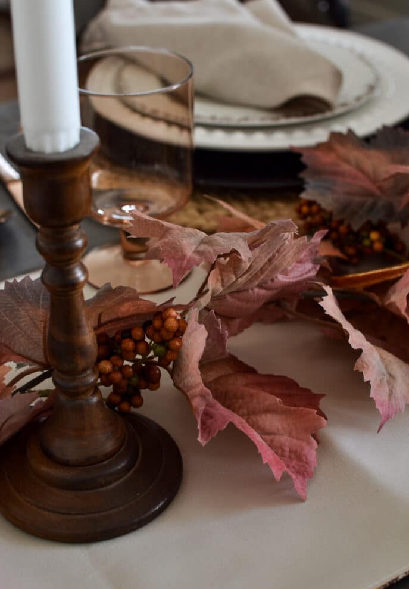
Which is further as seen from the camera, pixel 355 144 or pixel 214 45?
pixel 214 45

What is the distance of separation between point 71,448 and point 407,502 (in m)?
0.19

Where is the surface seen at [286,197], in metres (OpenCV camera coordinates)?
(0.08, -0.09, 0.70)

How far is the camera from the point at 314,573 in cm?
36

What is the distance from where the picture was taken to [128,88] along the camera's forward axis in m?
0.72

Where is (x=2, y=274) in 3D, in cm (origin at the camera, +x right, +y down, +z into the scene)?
(-17, -2, 60)

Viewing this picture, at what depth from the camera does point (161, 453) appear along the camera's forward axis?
0.42 metres

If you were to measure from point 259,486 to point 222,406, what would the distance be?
0.18 ft

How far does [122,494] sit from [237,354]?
0.52 feet

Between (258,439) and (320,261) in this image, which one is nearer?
(258,439)

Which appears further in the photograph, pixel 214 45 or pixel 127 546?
pixel 214 45

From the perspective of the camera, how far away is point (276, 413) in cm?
40

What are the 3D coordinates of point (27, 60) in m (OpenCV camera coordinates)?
(-0.07, -0.09, 0.28)

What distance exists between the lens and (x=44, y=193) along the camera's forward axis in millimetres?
302

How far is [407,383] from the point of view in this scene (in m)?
0.43

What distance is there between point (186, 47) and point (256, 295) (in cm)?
54

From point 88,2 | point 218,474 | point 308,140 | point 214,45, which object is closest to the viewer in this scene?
point 218,474

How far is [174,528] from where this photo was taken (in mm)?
385

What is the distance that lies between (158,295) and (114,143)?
0.13 metres

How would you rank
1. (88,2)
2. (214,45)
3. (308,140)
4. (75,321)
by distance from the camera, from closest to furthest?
(75,321) → (308,140) → (214,45) → (88,2)

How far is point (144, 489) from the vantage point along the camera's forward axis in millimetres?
395

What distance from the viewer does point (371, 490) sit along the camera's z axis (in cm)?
41

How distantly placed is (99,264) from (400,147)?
26cm
